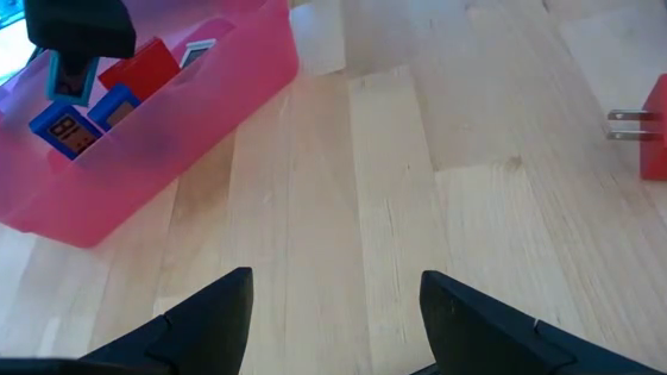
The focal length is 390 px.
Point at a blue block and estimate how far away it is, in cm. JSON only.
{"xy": [60, 124], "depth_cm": 30.7}
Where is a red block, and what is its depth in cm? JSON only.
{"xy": [146, 70], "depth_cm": 32.5}
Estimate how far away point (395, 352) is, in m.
0.188
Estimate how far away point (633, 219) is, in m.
0.180
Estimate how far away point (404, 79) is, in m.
0.275
